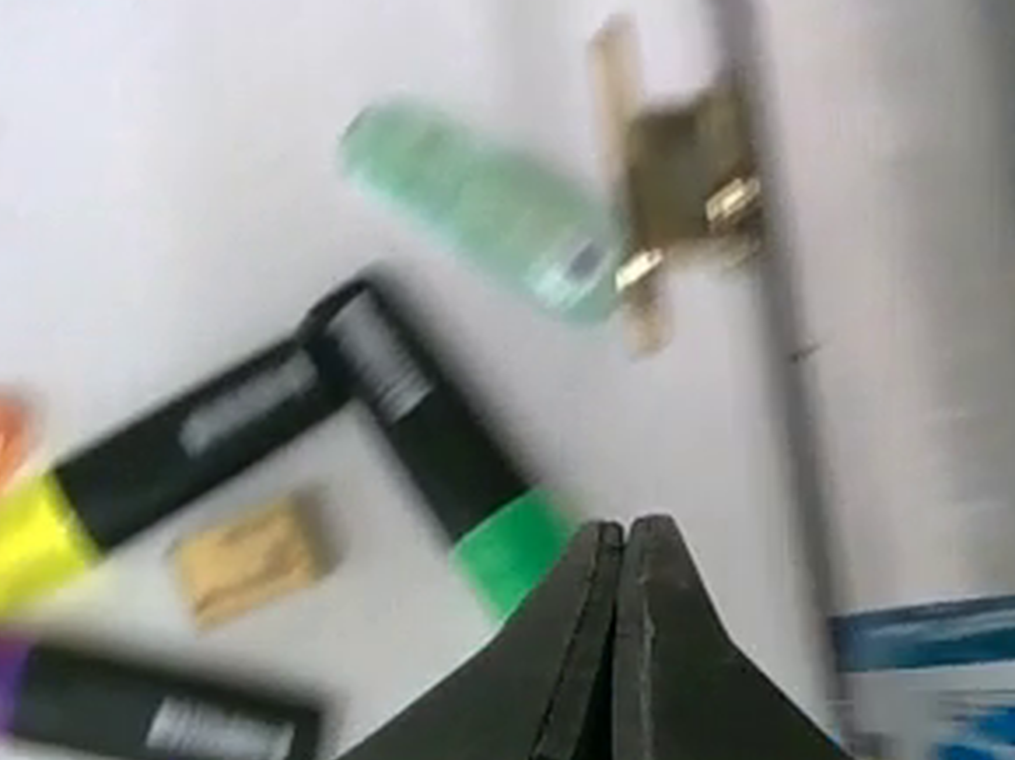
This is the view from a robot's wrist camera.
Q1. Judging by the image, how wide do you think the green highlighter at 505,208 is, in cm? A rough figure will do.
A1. 3 cm

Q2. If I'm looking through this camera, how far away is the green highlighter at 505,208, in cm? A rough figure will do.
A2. 36 cm

